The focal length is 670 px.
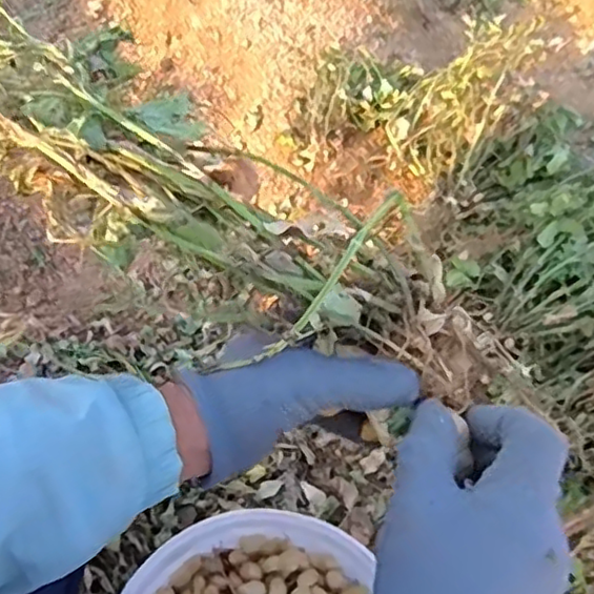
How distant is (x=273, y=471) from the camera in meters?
0.777

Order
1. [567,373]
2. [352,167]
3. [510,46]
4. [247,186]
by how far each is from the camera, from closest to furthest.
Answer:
[247,186], [567,373], [510,46], [352,167]

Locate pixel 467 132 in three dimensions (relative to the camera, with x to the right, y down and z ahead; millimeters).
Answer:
(211, -206, 858)

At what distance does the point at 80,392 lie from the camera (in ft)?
0.984

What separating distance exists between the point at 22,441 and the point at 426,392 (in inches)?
7.58

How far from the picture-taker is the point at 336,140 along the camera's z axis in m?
0.952

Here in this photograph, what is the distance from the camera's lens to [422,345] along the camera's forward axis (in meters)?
0.344

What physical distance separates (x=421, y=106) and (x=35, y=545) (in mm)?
747

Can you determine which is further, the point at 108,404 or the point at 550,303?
the point at 550,303

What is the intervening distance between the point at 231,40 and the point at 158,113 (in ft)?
2.766

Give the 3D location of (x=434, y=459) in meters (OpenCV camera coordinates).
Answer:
(0.061, 0.073, 0.311)

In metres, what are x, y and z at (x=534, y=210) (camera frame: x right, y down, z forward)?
(0.265, -0.098, 0.780)

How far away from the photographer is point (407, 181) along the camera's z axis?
926mm

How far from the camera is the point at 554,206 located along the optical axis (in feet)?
2.463

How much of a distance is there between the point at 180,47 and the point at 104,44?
0.858m

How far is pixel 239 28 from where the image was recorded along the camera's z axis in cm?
114.8

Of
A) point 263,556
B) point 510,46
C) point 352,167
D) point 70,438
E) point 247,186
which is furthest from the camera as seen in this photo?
point 352,167

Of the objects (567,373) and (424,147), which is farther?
(424,147)

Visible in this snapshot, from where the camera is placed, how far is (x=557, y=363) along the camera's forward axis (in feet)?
2.519

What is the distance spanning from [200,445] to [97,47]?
0.242 m

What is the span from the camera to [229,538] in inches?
23.24

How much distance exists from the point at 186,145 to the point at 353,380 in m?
0.162

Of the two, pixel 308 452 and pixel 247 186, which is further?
pixel 308 452
